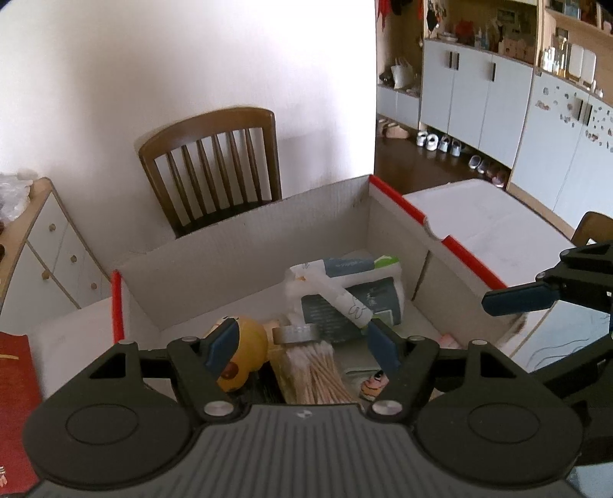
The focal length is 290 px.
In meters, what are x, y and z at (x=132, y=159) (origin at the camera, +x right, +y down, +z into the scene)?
(-0.554, -0.311, 0.776)

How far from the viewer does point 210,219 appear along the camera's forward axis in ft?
3.224

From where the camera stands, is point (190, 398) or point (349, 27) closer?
point (190, 398)

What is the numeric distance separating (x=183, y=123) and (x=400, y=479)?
0.942 m

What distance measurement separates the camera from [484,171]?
187.4cm

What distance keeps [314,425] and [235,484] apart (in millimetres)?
21

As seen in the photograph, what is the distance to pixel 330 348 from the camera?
230mm

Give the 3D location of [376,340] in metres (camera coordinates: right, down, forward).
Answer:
(0.034, 0.039, 0.125)

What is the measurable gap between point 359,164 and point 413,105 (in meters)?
1.516

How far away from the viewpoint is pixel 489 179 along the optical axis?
1818mm

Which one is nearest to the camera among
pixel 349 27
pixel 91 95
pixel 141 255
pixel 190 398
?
pixel 190 398

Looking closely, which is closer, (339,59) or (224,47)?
(224,47)

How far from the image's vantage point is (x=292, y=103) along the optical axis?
0.924m

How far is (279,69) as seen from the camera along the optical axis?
815mm

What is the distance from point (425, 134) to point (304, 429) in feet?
8.646

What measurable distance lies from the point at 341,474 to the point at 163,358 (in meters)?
0.073

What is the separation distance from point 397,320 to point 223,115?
2.681 feet

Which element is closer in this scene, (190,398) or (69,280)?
(190,398)

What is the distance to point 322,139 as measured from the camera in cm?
107.9

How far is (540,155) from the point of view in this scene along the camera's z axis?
1.329 metres

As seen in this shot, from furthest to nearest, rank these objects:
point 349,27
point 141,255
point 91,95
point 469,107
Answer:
point 469,107 > point 349,27 > point 91,95 > point 141,255

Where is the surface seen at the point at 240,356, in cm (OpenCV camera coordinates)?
(-4.1, 6.7, 18.0)

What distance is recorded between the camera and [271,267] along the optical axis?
30.7 cm
